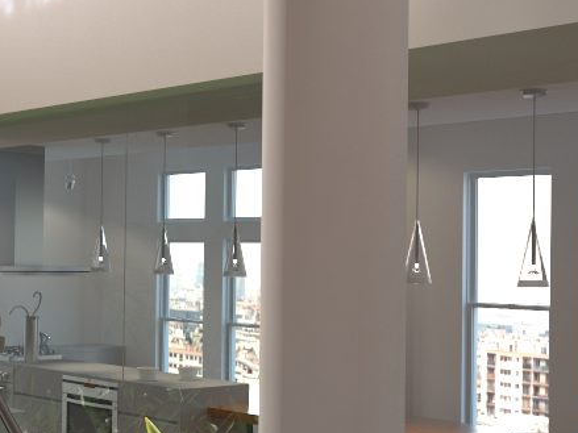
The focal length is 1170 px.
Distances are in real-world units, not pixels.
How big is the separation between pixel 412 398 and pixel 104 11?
5.62 m

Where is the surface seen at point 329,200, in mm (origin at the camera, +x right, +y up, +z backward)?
(85, 34, -2531)

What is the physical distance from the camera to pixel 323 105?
2.54 metres

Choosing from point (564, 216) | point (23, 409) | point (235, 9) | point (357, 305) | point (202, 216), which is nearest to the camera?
point (357, 305)

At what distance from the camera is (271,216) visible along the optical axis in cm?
261

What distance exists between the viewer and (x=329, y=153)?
2.54m

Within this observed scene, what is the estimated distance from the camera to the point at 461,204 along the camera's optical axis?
907 cm

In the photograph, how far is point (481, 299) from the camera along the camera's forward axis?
9060 millimetres

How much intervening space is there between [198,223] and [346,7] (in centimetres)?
181

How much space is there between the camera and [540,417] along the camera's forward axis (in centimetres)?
864

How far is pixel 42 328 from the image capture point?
16.1 ft

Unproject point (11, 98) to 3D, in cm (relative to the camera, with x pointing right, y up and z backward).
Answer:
(-118, 51, -488)

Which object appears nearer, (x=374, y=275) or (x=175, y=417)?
(x=374, y=275)

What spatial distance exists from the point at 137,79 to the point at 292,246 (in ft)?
6.22

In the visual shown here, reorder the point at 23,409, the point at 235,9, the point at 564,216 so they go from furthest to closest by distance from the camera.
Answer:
the point at 564,216 → the point at 23,409 → the point at 235,9

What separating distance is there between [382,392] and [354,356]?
0.11m

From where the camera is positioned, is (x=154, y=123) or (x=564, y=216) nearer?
(x=154, y=123)

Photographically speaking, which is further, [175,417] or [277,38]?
[175,417]

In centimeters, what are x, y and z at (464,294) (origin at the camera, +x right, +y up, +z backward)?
(131, -59, -905)

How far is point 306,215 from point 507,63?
1373 millimetres

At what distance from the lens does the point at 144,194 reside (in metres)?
4.46

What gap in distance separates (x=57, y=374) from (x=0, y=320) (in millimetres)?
498

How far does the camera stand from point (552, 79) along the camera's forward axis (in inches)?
157
